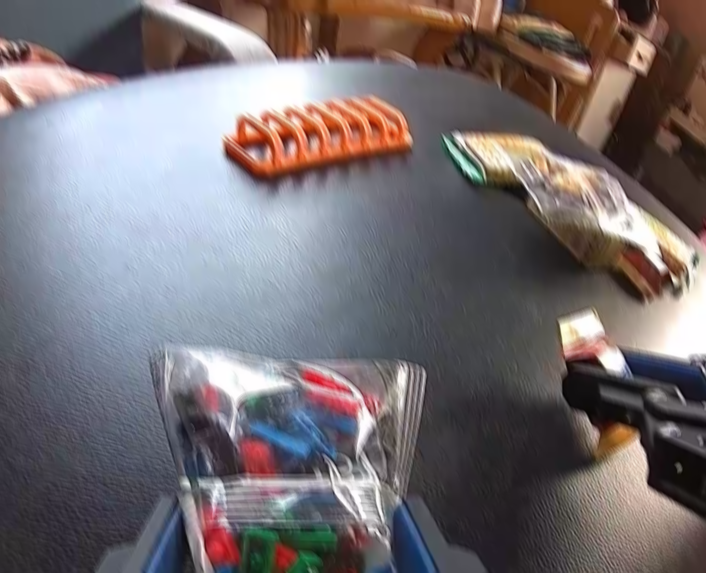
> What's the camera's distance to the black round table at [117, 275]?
7.9 in.
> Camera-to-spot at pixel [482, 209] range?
12.3 in.
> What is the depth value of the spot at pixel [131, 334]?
7.0 in.
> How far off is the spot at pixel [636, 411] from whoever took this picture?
5.5 in.
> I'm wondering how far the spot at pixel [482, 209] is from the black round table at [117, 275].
9.1 in.
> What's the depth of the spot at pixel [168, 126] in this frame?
12.5 in.
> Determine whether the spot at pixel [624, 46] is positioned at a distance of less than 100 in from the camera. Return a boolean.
True
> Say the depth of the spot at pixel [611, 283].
11.4 in.
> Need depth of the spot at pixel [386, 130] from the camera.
13.2 in.
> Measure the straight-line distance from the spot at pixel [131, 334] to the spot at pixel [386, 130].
9.4 in.
